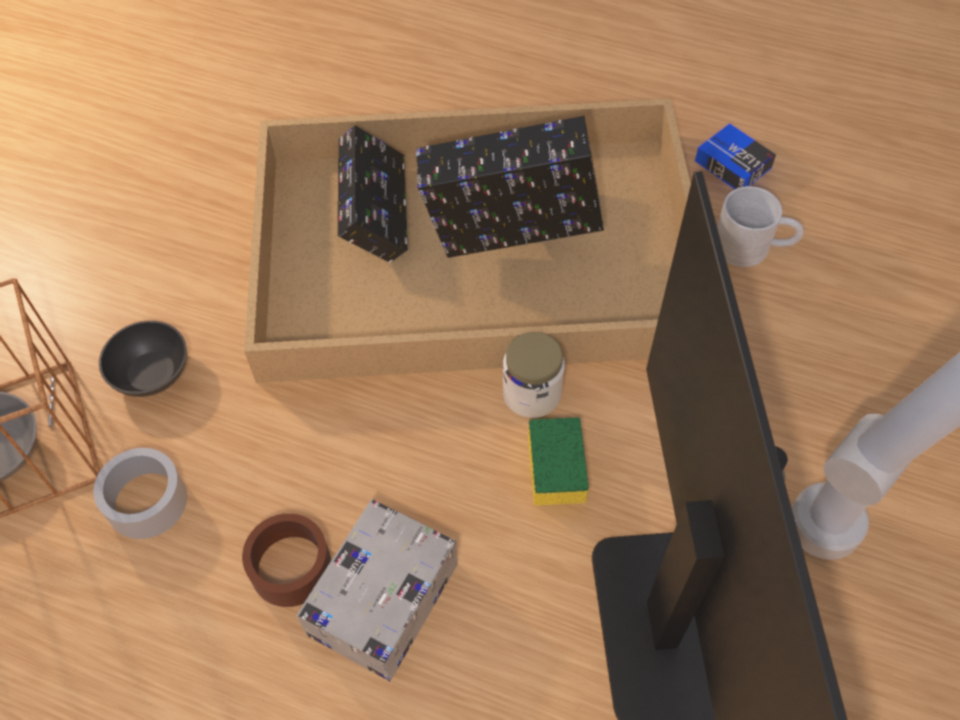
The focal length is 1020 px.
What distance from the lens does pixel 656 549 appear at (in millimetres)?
1193

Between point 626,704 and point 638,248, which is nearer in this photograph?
point 626,704

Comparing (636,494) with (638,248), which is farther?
(638,248)

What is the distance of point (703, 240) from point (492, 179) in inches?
15.84

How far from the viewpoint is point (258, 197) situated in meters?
1.41

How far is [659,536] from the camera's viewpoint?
1.20 metres

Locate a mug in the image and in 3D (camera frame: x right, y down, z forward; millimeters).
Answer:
(754, 215), at (387, -204, 1441)

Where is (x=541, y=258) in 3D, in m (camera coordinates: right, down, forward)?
(0.086, -0.142, 1.434)

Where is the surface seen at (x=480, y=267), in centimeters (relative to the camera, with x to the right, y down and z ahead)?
(0.1, -12.9, 142.7)

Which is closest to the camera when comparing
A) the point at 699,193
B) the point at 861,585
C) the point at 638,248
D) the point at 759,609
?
the point at 759,609

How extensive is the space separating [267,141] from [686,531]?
86.8 centimetres

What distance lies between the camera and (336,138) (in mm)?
1508

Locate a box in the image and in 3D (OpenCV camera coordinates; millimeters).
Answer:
[371, 195], at (-149, -226, 1405)

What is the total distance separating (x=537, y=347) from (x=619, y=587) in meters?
0.30

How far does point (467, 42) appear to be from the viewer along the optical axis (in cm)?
168.1

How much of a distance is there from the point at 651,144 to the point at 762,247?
263 millimetres

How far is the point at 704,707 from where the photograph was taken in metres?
1.10

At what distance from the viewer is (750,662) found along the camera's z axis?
33.50 inches

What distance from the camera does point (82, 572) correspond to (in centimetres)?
119.5
